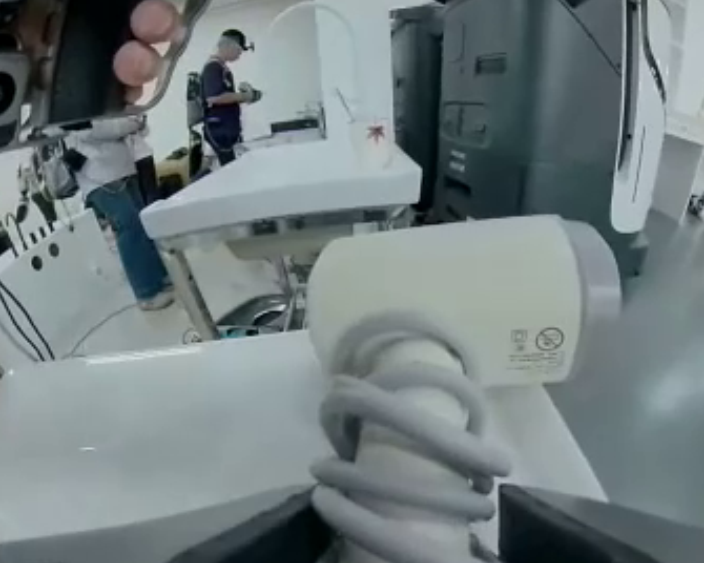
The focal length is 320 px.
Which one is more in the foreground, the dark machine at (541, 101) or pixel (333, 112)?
The dark machine at (541, 101) is closest.
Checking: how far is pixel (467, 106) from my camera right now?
Its depth is about 33.2 inches.
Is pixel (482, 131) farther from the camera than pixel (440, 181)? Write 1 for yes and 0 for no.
0
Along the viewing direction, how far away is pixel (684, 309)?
Approximately 30.7 inches.
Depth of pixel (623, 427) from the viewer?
I'd estimate 19.7 inches.
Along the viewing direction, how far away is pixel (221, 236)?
Somewhere near 21.3 inches.
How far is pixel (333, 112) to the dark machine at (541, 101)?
Somewhere around 26.4 inches.
